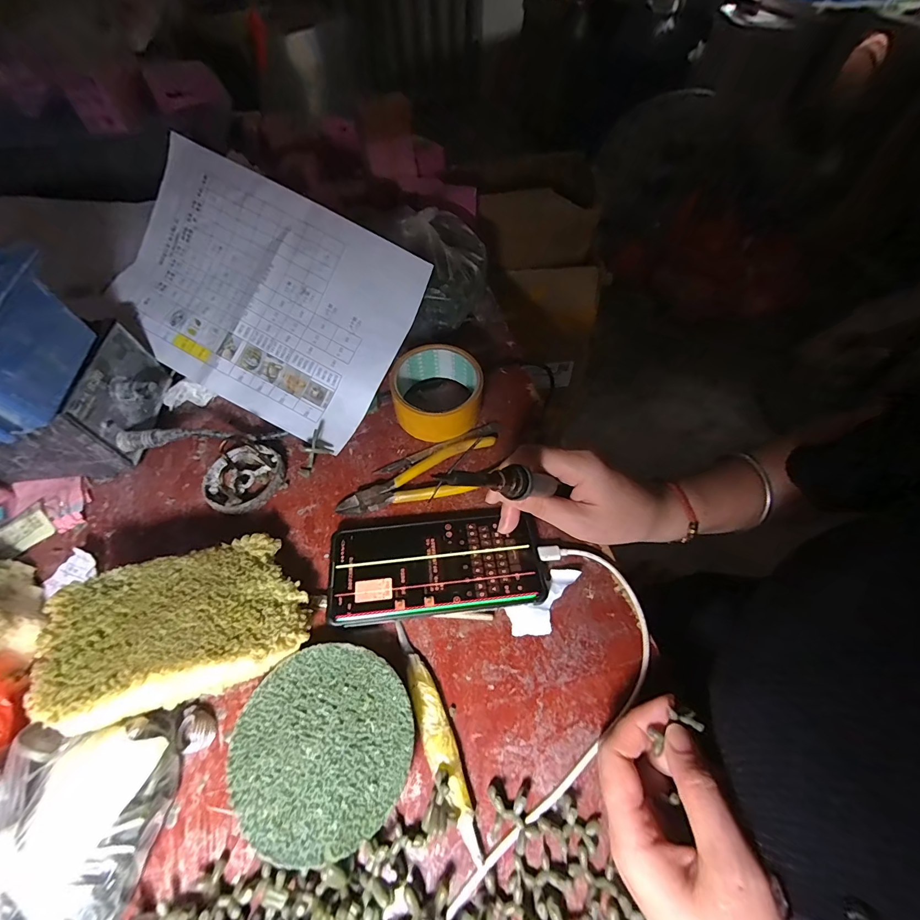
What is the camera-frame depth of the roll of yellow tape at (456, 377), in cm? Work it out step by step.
Edge pixels: (436, 344), (436, 443)
Actual span across the view ≈ 9.9 cm
Span in the image = 443 - 344 = 99 px
Focal length ≈ 410 px
Depth = focal length * actual span / span in the image = 410 * 9.9 / 99 = 41.0 cm
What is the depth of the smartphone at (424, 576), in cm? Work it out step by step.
Edge pixels: (326, 594), (546, 565)
Actual span across the view ≈ 17.5 cm
Span in the image = sqrt((546 - 326)^2 + (594 - 565)^2) = 222 px
Depth = focal length * actual span / span in the image = 410 * 17.5 / 222 = 32.3 cm
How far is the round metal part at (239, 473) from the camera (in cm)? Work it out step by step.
Edge pixels: (202, 480), (286, 480)
Actual span across the view ≈ 7.6 cm
Span in the image = 286 - 202 = 84 px
Depth = focal length * actual span / span in the image = 410 * 7.6 / 84 = 37.1 cm
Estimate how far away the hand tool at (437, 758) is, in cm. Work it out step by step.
Edge pixels: (403, 624), (470, 857)
Actual span across the view ≈ 15.9 cm
Span in the image = sqrt((470 - 403)^2 + (857 - 624)^2) = 242 px
Depth = focal length * actual span / span in the image = 410 * 15.9 / 242 = 26.9 cm
